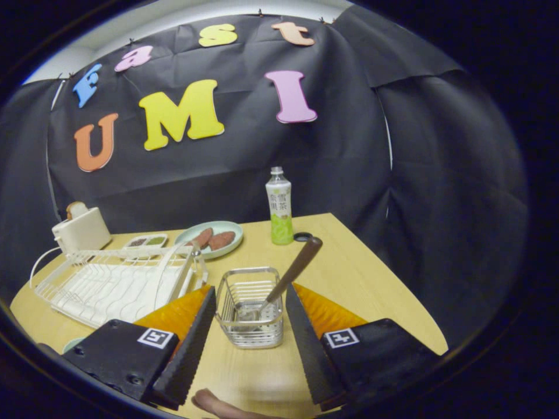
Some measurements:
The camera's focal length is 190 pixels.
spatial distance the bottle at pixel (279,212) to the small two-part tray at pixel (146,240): 451 mm
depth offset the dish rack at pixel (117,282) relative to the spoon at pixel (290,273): 122 mm
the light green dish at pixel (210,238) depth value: 497 mm
